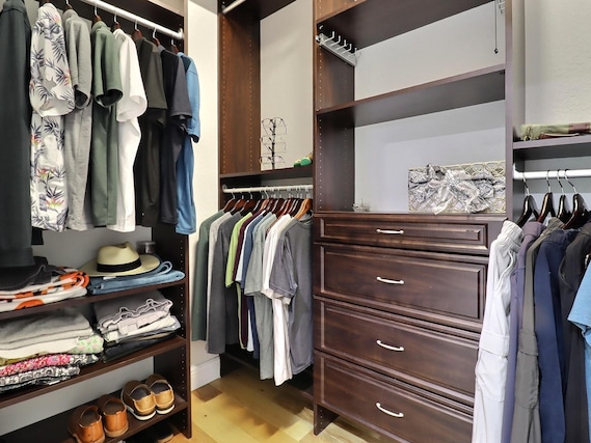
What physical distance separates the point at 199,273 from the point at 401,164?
128cm

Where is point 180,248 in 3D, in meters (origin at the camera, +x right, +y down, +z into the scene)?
(-0.57, 0.13, 1.68)

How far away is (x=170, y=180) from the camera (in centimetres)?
145

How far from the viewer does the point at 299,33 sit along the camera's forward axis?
213 centimetres

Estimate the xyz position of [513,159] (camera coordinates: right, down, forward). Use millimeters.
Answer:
(742, -212, 1117)

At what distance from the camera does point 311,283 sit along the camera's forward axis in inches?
65.5

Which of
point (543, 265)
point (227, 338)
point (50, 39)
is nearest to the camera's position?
point (543, 265)

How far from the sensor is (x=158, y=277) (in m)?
1.56

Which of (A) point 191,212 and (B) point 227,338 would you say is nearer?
(A) point 191,212

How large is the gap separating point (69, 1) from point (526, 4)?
1.90m

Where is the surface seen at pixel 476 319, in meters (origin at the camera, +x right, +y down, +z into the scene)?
(0.63, 0.34, 1.16)

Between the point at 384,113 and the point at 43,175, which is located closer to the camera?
the point at 43,175

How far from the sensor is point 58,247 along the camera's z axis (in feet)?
5.18

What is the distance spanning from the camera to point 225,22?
7.21ft

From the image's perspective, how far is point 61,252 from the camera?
159cm

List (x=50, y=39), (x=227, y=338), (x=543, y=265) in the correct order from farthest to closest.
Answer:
(x=227, y=338)
(x=50, y=39)
(x=543, y=265)

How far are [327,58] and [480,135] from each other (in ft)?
2.72

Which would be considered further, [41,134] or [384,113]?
[384,113]

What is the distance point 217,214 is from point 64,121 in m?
0.99

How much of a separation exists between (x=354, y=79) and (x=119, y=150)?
1.28 m

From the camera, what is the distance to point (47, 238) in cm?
155

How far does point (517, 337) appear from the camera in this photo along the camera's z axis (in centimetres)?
95

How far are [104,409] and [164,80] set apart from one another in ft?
4.80
